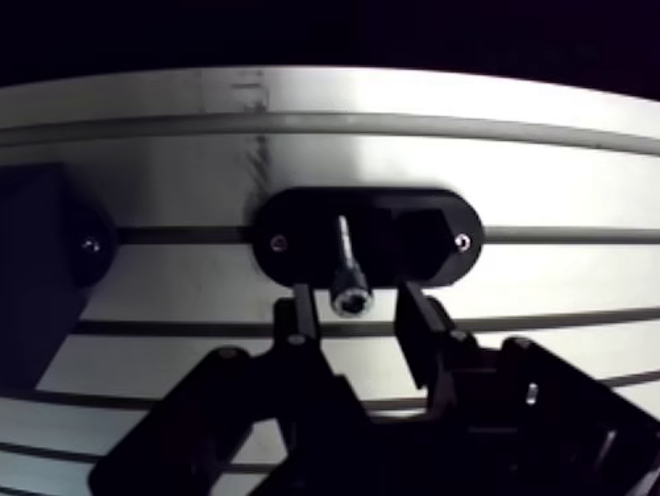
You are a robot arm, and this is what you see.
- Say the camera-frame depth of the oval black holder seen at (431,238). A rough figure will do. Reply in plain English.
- From the lens, the oval black holder seen at (431,238) is about 22 cm away.
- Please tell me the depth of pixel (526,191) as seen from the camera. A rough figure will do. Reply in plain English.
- The distance between the camera and pixel (526,191) comes out to 23 cm.
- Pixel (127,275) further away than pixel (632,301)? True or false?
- False
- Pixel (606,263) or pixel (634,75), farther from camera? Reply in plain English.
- Of the two, pixel (606,263) and pixel (634,75), the farther is pixel (606,263).
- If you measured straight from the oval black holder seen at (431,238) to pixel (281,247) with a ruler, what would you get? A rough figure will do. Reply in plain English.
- A string stretched from the oval black holder seen at (431,238) to pixel (281,247) would measure 7 cm.
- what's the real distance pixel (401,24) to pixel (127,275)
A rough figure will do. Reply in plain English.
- The straight-line distance between pixel (401,24) and pixel (127,275) is 17 cm.
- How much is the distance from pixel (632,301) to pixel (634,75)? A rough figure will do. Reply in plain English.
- The segment joining pixel (632,301) and pixel (634,75) has a length of 13 cm.
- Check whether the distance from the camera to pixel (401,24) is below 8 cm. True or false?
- False
